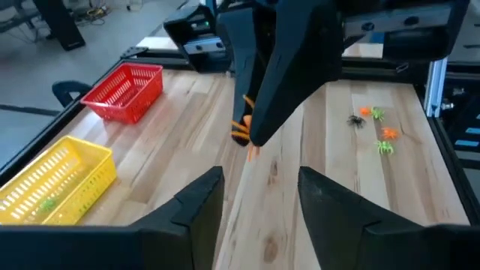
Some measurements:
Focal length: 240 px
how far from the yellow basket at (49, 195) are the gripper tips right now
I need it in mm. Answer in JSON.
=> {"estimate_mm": 442}
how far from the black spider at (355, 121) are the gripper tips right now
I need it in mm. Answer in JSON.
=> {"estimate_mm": 413}
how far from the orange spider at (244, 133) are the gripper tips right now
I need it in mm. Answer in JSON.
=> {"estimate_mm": 27}
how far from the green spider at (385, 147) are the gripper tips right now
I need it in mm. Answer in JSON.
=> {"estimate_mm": 385}
